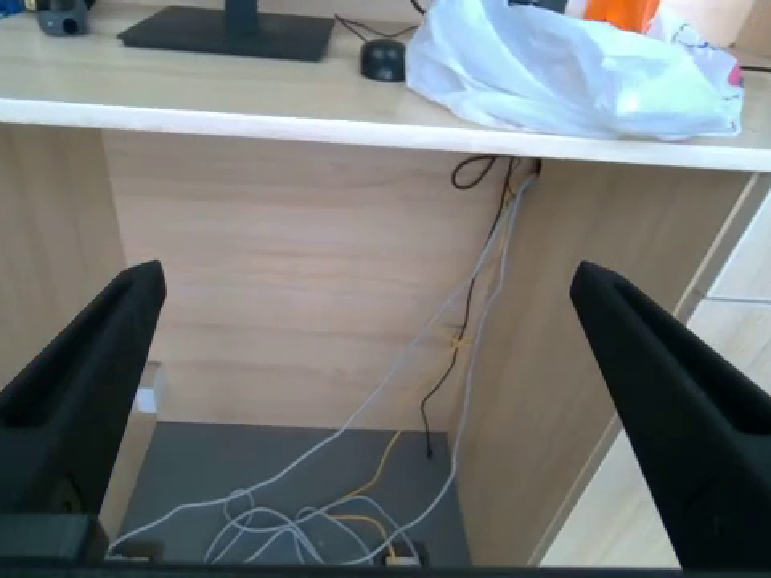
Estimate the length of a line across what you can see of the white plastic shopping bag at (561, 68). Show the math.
Real span ≈ 28.5 cm
Edges: (406, 59), (740, 80)
Span in pixels = √((740 − 406)² + (80 − 59)²) = 335 px
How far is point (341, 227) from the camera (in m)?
0.936
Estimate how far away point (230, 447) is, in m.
1.200
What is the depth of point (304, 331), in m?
1.087
